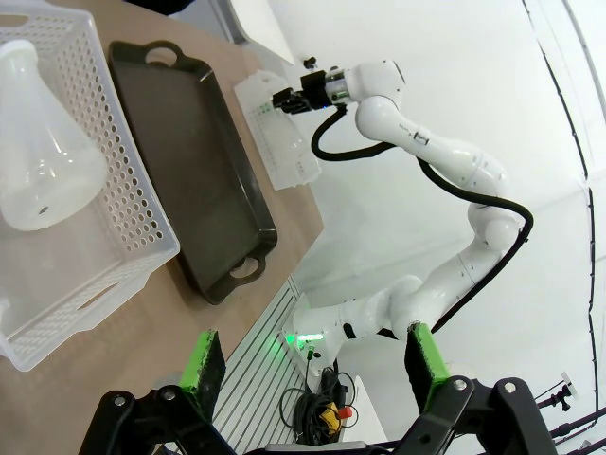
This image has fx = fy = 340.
Q: The spot at (325, 405) is less than 120 cm from camera, true?
(A) No (B) Yes
A: (B) Yes
Q: Which is the more faraway one, the flask near (42, 153) or the spot at (361, 242)?
(A) the flask near (42, 153) (B) the spot at (361, 242)
A: (B) the spot at (361, 242)
Q: which one closer to camera, the spot at (509, 141) or the spot at (525, 417)?
(A) the spot at (525, 417) (B) the spot at (509, 141)
A: (A) the spot at (525, 417)
Q: Tell me the distance between the camera and the spot at (468, 56).
(A) 131.7 cm (B) 60.8 cm
A: (A) 131.7 cm
Q: Compare the spot at (215, 53) with the spot at (576, 93): which one is closer to the camera?
(A) the spot at (215, 53) (B) the spot at (576, 93)
A: (A) the spot at (215, 53)
Q: What is the true 3D distance from the spot at (576, 93) to the flask near (42, 153)?
(A) 194.6 cm (B) 89.0 cm (C) 131.6 cm (D) 60.2 cm
A: (A) 194.6 cm
